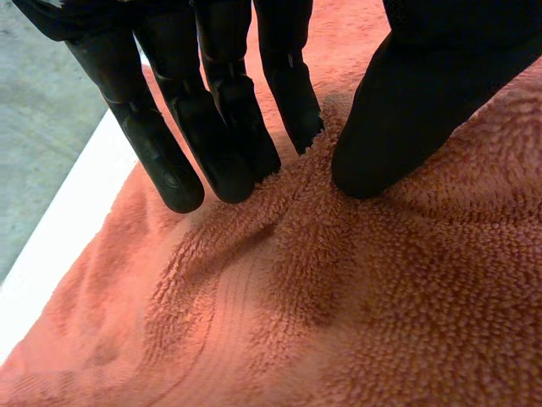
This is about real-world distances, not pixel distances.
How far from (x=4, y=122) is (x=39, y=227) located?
0.15m

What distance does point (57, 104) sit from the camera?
0.49 m

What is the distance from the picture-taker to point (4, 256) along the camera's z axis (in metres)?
0.44

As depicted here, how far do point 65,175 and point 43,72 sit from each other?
0.15m

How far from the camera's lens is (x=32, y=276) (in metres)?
0.36

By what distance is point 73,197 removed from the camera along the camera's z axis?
0.42 meters

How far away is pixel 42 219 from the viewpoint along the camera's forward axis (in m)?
0.46

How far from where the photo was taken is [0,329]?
0.34 m

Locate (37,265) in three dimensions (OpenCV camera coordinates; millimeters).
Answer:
(-261, 66, 368)

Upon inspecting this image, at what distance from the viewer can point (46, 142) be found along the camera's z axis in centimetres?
47.7

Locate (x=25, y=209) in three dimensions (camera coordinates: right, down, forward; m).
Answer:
(-0.342, 0.005, 0.457)

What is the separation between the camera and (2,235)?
43.7 cm

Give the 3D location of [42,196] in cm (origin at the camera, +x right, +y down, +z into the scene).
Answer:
(-32.8, -1.4, 47.2)

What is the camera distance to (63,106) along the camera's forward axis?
19.49 inches
